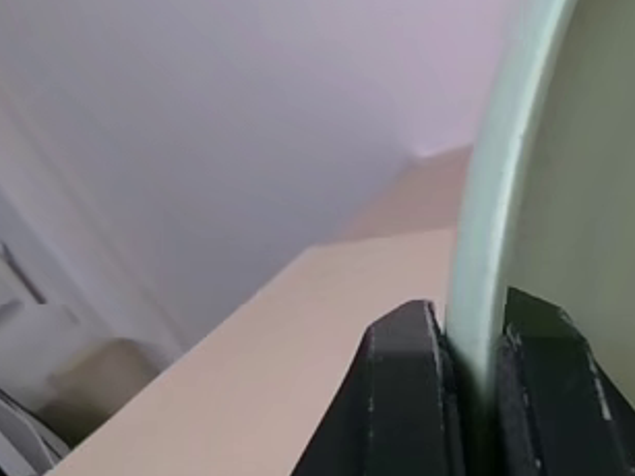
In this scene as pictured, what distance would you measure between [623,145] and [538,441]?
6.3cm

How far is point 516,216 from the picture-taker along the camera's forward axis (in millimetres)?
77

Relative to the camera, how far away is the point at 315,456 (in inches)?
2.72

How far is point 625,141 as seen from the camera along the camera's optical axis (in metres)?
0.114

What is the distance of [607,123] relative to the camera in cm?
11.2

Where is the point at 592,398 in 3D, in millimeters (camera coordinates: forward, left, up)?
(68, -24, -14)

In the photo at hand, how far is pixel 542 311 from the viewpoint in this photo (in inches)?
3.08

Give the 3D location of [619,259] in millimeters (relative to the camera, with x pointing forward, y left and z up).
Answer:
(113, -43, -3)

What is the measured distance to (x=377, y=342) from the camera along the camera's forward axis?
3.08 inches

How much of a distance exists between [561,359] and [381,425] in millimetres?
18

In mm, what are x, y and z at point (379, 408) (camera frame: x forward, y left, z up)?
(69, -5, -15)

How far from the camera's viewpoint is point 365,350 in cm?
7.9

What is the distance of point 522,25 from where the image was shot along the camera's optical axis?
0.272 ft

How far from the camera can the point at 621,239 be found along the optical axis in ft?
0.372
